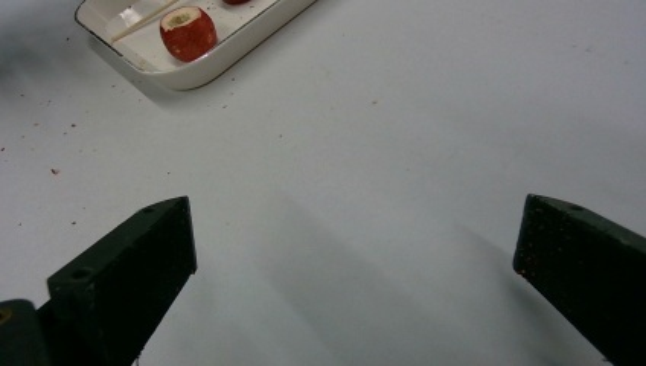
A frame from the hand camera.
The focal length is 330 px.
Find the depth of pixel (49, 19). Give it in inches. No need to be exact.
I'd estimate 11 in.
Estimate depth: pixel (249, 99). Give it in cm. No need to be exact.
Approximately 17 cm.
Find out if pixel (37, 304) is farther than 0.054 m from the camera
Yes
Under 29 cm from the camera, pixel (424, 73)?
Yes
